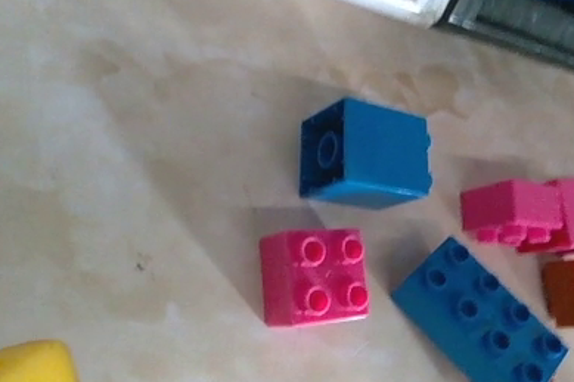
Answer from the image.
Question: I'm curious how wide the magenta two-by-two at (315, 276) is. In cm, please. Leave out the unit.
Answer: 3.6

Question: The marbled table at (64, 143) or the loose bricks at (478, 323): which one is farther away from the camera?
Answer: loose bricks

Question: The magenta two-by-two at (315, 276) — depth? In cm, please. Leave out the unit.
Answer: 19.6

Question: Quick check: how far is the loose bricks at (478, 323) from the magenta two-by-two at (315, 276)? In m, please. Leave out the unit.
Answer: 0.068

